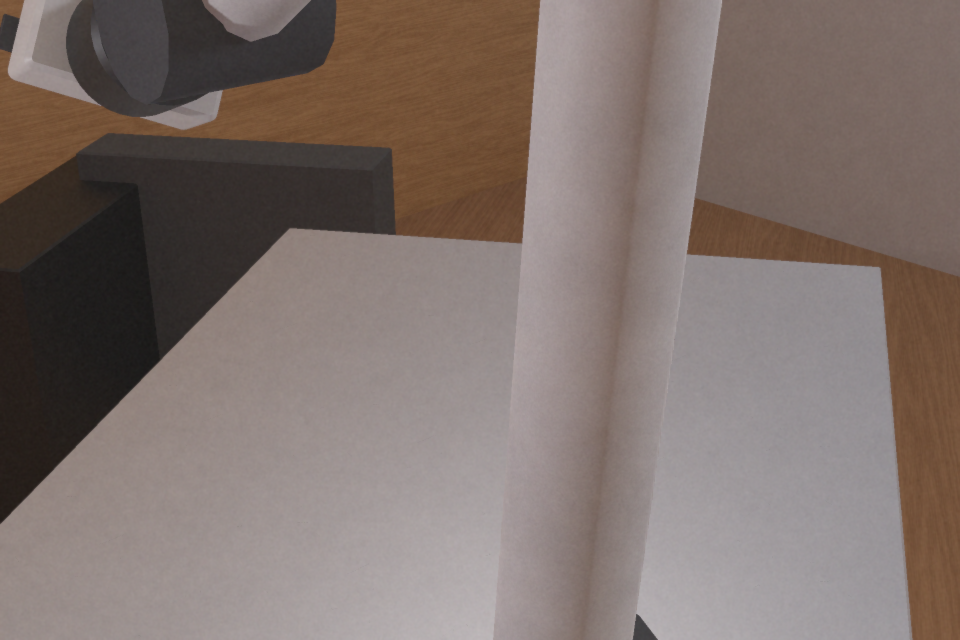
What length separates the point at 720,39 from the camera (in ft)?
12.884

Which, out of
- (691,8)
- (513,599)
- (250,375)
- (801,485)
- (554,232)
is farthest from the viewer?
(250,375)

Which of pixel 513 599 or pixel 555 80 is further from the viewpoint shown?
pixel 513 599

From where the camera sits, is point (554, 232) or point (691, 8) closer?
point (691, 8)

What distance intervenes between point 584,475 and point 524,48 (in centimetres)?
384.3

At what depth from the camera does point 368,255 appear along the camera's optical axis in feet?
5.016

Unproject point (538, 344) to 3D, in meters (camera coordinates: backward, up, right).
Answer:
(-0.449, -0.008, 0.019)

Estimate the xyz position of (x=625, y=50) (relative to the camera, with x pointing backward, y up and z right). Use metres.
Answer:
(-0.391, 0.076, 0.041)

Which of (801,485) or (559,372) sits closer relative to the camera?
(559,372)

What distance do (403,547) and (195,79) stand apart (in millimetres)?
535

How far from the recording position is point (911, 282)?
140.22 inches

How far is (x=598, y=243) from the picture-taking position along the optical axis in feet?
1.382

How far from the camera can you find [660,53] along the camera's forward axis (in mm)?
392

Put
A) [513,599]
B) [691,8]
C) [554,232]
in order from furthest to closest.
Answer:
[513,599]
[554,232]
[691,8]

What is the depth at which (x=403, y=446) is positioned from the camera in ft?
3.754

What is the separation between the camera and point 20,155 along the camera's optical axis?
10.468 ft

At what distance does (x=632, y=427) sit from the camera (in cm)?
45.8

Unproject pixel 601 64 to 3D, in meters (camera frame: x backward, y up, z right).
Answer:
(-0.394, 0.072, 0.034)

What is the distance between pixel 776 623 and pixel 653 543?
0.119 m

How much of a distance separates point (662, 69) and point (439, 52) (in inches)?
143.75

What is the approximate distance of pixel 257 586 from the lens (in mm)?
970

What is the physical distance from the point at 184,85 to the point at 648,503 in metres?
0.242

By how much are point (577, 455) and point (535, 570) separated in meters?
0.054
